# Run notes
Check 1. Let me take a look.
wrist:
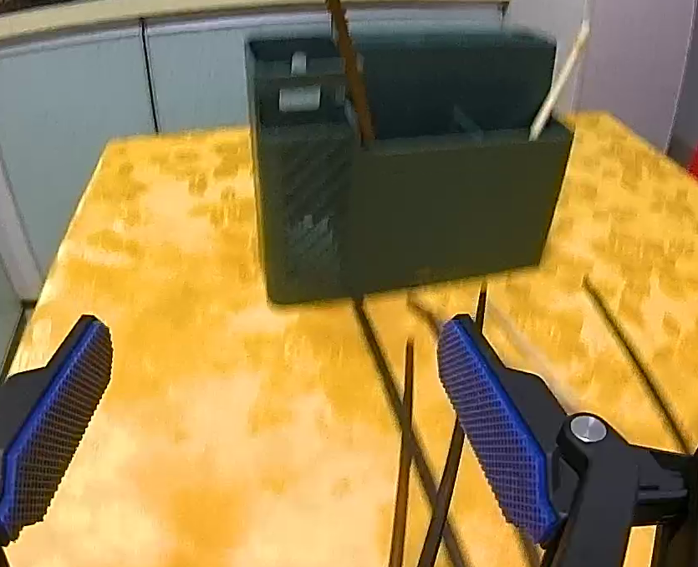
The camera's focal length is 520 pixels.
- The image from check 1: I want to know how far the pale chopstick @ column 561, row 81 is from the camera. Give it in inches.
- 12.9 inches
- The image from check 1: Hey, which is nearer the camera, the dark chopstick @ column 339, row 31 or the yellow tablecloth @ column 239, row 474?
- the dark chopstick
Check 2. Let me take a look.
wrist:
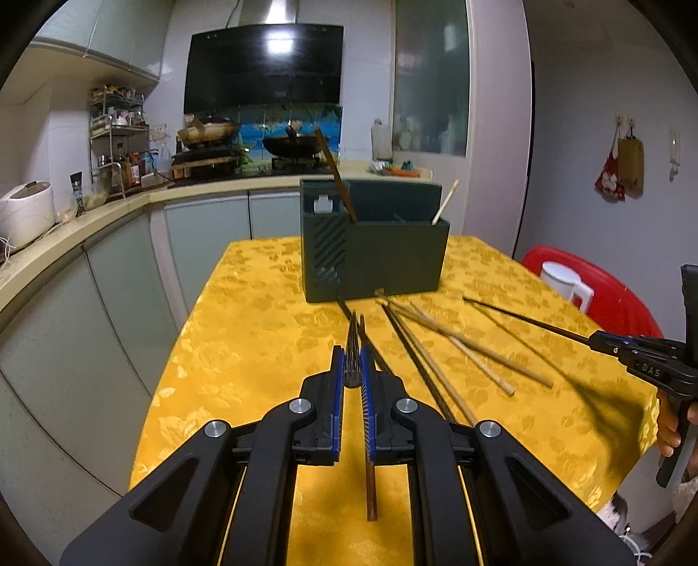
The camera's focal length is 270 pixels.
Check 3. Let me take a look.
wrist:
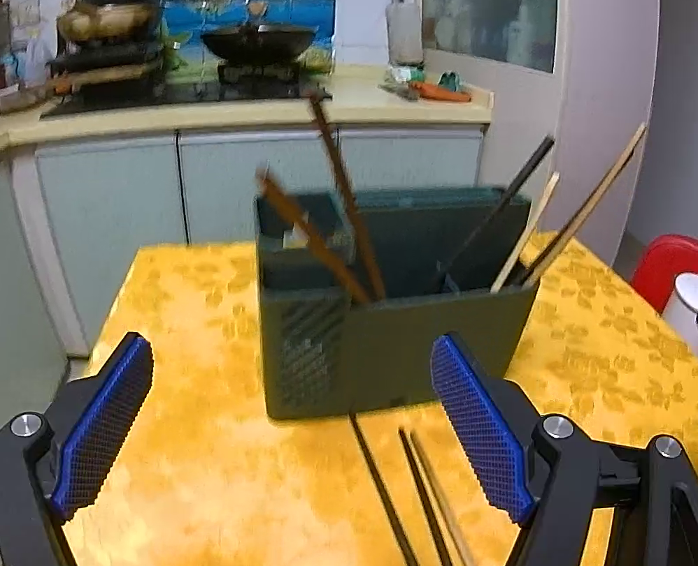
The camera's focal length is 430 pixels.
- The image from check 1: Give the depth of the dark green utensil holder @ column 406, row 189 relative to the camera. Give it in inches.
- 11.9 inches
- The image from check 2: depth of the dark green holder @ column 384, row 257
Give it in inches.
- 14.3 inches
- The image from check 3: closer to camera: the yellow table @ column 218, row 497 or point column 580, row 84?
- the yellow table @ column 218, row 497
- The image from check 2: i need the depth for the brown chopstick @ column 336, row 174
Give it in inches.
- 10.8 inches
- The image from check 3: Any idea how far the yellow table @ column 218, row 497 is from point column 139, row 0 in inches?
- 46.0 inches
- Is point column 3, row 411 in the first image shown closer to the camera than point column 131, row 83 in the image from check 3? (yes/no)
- yes
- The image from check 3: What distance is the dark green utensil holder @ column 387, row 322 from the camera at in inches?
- 11.3 inches
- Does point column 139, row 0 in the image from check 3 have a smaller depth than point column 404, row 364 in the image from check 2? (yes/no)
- no
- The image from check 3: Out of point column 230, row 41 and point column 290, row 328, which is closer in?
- point column 290, row 328
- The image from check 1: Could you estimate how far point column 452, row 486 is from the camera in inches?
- 9.7 inches
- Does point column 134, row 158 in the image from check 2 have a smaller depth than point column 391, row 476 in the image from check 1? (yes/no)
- no
